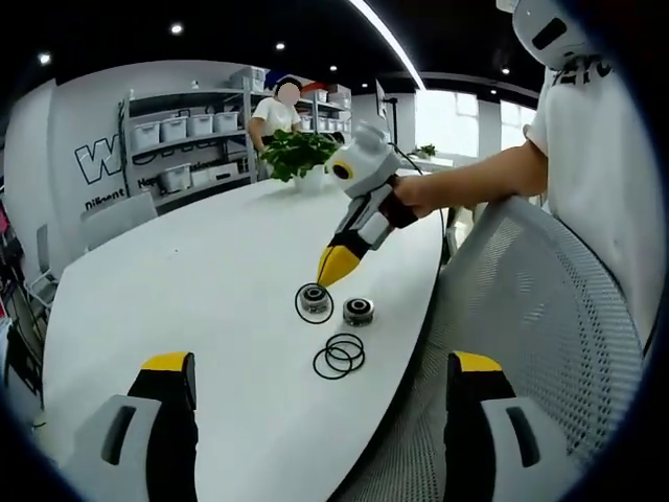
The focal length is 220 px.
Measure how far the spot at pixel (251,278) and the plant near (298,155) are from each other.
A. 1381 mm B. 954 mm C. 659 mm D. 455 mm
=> C.
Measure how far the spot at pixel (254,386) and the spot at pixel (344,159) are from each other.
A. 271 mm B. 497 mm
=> A.
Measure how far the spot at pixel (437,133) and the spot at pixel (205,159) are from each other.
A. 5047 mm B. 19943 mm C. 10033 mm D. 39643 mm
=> A.
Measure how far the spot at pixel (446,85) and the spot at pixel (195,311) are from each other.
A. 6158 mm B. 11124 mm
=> A.
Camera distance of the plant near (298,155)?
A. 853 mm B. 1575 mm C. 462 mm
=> A.
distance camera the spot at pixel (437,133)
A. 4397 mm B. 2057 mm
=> A.
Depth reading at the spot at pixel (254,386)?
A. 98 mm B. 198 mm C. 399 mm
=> B.
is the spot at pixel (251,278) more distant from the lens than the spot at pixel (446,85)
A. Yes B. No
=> B.
